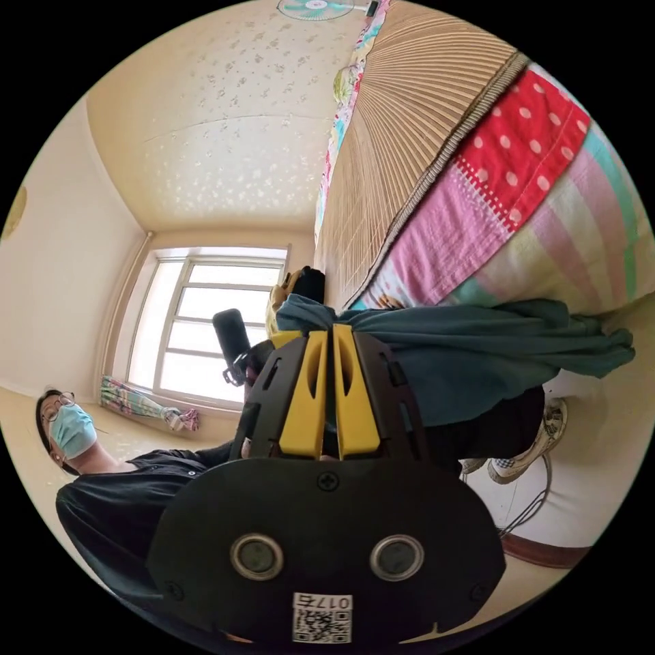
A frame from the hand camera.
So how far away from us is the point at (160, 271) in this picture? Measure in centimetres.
About 190.0 cm.
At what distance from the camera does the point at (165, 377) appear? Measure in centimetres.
160.6 cm from the camera.
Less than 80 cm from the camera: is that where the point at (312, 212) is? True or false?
False.
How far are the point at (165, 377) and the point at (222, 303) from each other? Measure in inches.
Approximately 41.3 in.
